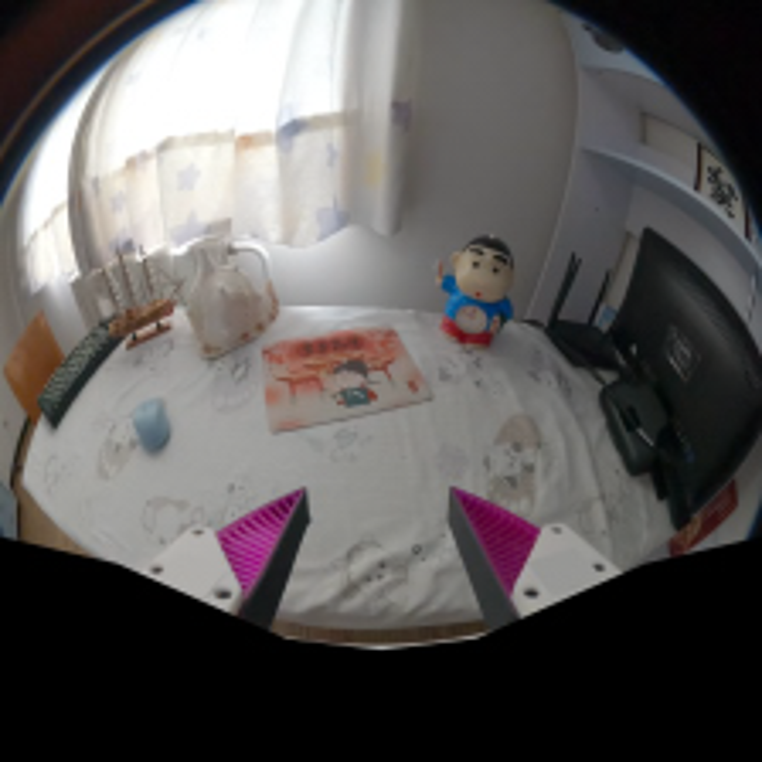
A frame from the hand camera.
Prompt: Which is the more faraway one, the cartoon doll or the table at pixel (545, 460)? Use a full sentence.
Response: Of the two, the cartoon doll and the table, the farther is the cartoon doll.

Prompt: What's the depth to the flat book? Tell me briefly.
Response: The depth of the flat book is 19.8 inches.

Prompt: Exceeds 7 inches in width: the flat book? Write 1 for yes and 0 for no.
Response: 1

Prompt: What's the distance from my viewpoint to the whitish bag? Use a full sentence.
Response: Seen from the camera, the whitish bag lies at a depth of 18.0 inches.

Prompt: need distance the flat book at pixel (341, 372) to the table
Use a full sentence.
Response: Between the flat book and the table, the distance is 14.6 inches.

